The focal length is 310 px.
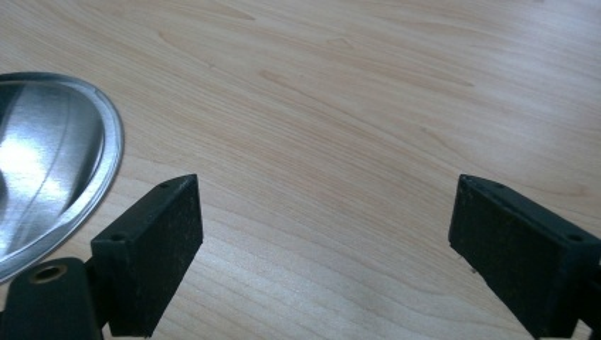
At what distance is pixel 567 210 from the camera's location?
17.2 cm

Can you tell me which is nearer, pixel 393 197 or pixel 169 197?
pixel 169 197

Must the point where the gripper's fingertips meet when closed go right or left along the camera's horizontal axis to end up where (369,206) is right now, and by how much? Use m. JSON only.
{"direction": "right", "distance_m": 0.029}

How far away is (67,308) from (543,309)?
0.09 m

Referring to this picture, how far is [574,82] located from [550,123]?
54 millimetres

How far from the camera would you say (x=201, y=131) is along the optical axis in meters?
0.19

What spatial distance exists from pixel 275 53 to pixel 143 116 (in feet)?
0.34

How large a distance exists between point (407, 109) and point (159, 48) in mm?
186

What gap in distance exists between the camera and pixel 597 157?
7.55 inches

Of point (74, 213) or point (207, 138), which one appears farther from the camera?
point (207, 138)

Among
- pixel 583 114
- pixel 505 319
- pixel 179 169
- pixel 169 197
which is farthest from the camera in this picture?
pixel 583 114

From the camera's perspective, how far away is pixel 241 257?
0.15 m

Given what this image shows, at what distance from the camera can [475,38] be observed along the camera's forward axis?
250 mm

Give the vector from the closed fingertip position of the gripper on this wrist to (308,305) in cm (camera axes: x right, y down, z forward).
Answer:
(-0.5, 5.6, 2.9)

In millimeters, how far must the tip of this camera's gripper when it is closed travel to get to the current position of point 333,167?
69

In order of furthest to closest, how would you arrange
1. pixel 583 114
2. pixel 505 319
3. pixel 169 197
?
pixel 583 114
pixel 505 319
pixel 169 197

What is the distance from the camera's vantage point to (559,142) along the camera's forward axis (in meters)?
0.20

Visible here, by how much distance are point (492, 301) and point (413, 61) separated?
16.8 cm

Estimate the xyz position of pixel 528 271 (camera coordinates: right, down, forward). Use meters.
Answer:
(0.052, 0.023, 0.070)

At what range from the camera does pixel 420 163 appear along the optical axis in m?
0.18

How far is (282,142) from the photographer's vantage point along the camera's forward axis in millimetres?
188

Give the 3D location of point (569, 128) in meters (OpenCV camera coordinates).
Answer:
(0.179, -0.028, 0.204)

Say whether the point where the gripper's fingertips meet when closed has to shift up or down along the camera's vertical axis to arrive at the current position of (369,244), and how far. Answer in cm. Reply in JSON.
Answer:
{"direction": "down", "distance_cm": 3.2}

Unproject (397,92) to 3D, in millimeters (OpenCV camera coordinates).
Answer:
(68, -54, 214)

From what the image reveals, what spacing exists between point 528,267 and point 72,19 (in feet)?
1.07

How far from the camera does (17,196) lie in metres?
0.16

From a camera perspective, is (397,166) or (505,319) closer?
(505,319)
